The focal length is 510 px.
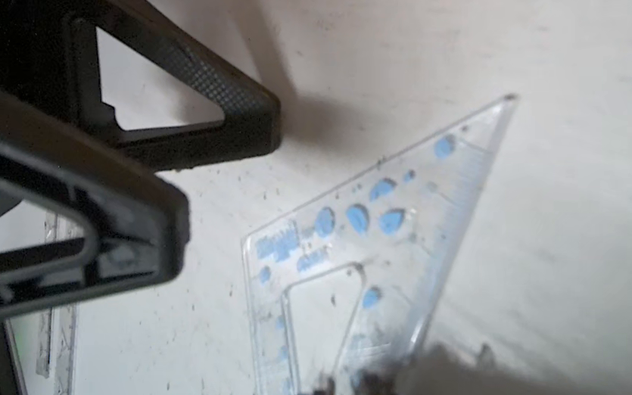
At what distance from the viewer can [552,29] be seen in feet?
0.243

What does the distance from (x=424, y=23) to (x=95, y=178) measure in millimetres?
62

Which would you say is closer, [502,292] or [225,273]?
[502,292]

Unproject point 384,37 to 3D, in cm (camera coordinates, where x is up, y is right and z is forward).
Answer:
(3.1, 1.4, 10.1)

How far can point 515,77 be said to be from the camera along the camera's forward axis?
0.261 ft

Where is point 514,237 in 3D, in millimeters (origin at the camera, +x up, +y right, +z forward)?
(-6, 32, 83)

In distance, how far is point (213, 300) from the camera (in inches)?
6.40

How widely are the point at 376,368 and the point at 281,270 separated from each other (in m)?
0.037

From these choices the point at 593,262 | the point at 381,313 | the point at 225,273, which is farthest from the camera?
the point at 225,273

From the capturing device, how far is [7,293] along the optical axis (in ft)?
0.280

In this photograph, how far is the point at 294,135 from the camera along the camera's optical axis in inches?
5.11

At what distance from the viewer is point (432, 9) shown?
0.299 feet

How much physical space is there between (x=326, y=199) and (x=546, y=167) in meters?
0.054

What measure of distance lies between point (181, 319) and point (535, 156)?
13.4 cm

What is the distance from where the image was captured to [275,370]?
13.6cm

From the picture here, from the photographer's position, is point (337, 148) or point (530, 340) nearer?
point (530, 340)

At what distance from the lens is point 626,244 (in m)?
0.069

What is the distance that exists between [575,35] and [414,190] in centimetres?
3.9

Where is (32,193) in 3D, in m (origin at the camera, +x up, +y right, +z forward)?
(0.001, -0.044, 0.081)

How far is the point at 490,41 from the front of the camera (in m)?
0.082

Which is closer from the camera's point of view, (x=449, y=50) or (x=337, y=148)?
(x=449, y=50)

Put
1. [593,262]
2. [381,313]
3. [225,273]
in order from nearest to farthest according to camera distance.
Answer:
[593,262]
[381,313]
[225,273]

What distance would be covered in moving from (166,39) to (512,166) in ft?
0.274
